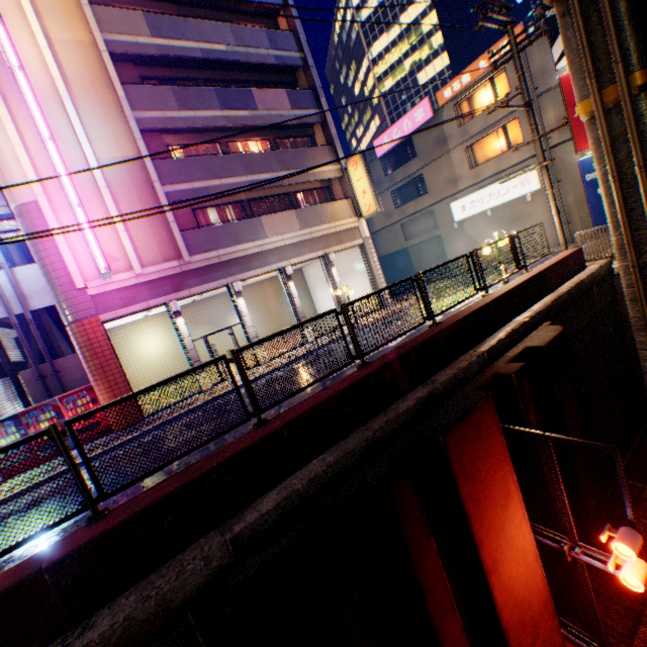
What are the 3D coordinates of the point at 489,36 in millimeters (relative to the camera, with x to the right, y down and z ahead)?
(21799, -37569, 42406)

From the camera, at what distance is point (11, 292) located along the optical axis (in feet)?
49.0

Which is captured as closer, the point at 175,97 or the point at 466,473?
the point at 466,473

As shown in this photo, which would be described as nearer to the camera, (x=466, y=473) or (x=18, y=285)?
(x=466, y=473)

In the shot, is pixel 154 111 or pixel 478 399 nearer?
pixel 478 399

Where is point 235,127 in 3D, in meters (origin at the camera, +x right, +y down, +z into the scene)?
(-4.64, -10.25, 16.95)

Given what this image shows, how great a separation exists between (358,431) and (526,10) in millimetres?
56611

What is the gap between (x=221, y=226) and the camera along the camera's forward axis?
15062 mm

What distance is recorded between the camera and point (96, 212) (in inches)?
500

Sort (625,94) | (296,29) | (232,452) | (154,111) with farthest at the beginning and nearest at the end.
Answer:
(296,29) > (154,111) > (625,94) > (232,452)

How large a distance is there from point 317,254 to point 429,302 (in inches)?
447

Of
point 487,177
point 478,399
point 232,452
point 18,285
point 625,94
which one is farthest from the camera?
point 487,177

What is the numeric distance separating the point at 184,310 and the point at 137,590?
754 inches

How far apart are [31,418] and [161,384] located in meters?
11.9

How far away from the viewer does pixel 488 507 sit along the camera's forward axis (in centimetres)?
574

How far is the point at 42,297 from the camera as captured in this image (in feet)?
50.9

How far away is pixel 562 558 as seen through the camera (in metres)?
6.98

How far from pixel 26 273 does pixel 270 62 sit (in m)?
16.1

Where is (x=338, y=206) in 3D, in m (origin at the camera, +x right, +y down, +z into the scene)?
(0.85, -6.75, 18.69)

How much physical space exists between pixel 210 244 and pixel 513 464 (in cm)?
1376

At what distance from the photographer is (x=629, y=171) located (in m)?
8.77

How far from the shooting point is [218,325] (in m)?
22.2

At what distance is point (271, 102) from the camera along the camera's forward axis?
667 inches
